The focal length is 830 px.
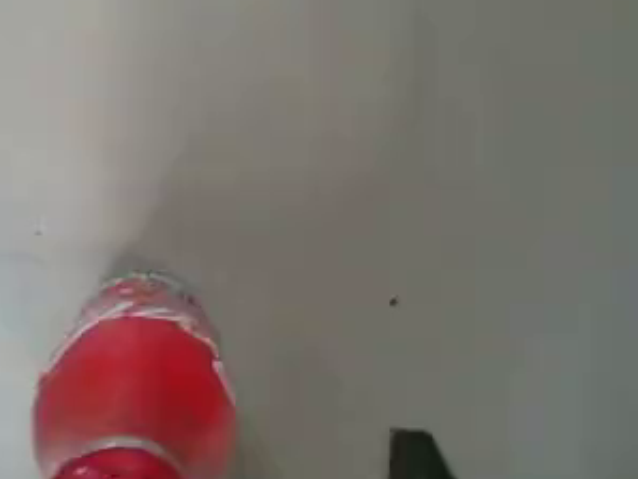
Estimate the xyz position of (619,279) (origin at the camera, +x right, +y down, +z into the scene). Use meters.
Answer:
(0.117, 0.015, 0.347)

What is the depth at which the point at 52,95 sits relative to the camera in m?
0.303

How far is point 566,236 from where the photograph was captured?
34.2 centimetres

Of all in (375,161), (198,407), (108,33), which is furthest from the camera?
(375,161)

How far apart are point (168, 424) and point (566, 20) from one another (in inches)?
9.59

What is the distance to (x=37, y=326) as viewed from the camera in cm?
31.0

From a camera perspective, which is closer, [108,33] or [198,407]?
[198,407]

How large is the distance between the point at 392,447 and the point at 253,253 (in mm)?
183

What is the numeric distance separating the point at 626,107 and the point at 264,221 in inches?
5.89

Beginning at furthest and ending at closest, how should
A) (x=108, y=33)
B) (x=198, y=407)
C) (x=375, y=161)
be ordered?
(x=375, y=161)
(x=108, y=33)
(x=198, y=407)

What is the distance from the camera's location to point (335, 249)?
1.072ft

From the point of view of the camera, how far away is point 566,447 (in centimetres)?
34.9

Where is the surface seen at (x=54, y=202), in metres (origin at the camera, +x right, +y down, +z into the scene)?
(-0.101, -0.014, 0.307)

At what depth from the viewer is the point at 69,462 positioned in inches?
5.67

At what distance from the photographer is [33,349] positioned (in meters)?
0.311

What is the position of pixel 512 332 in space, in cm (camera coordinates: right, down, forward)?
(7.4, 3.6, 34.2)

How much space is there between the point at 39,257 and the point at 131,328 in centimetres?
12.1

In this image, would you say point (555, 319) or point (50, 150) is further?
point (555, 319)

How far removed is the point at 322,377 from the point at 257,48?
13.0cm

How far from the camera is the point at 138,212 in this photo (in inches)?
12.32

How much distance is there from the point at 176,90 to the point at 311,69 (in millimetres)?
53

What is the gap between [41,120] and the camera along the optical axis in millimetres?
304

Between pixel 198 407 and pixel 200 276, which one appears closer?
pixel 198 407
